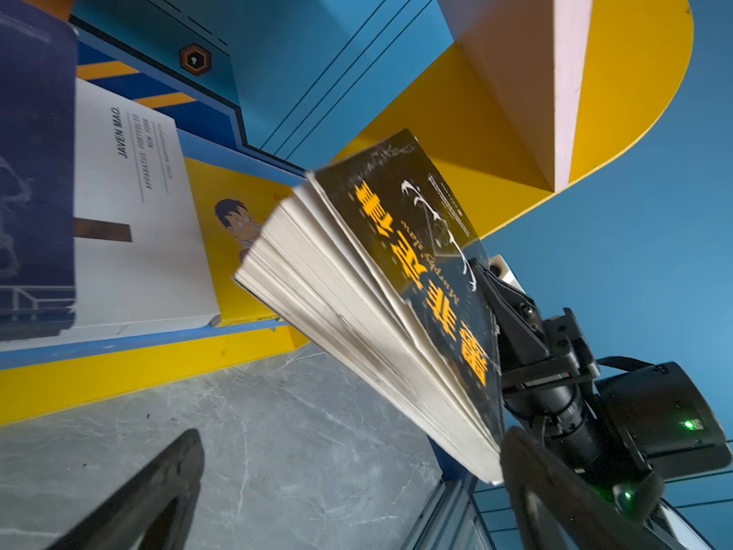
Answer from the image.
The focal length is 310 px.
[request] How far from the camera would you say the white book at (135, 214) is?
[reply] 0.199 meters
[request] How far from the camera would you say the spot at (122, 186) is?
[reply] 0.199 meters
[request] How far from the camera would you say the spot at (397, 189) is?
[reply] 0.166 meters
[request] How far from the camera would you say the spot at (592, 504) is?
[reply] 0.068 meters
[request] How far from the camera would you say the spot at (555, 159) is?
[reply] 0.219 meters
